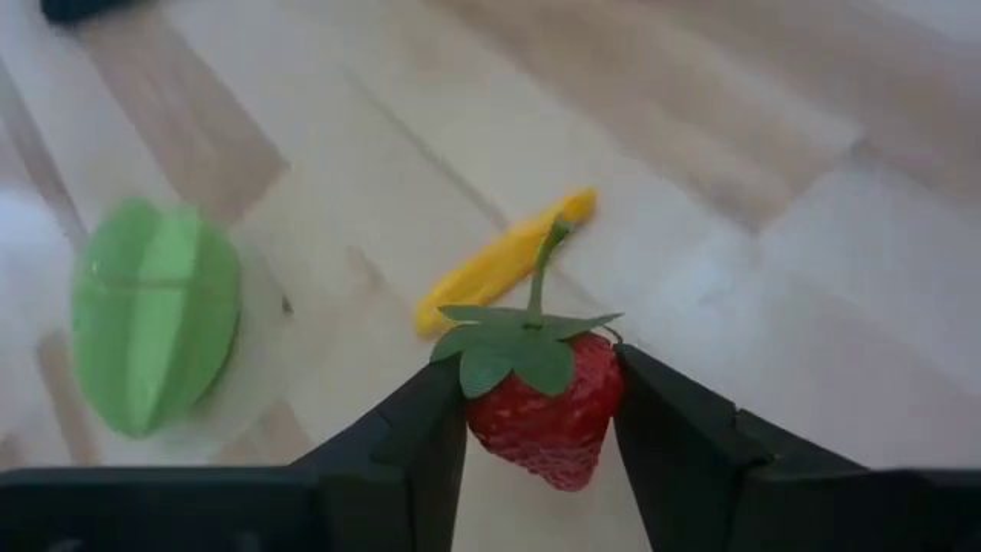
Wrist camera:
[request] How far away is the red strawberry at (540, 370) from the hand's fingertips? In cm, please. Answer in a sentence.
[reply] The red strawberry at (540, 370) sits 1.7cm from the gripper's fingertips.
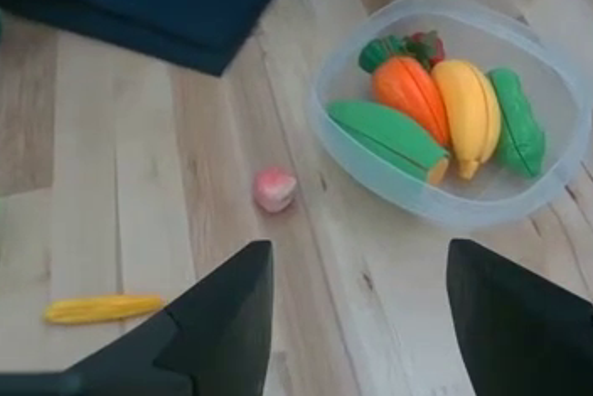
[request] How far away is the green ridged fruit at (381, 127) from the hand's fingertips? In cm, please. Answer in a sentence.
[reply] The green ridged fruit at (381, 127) sits 24.1cm from the gripper's fingertips.
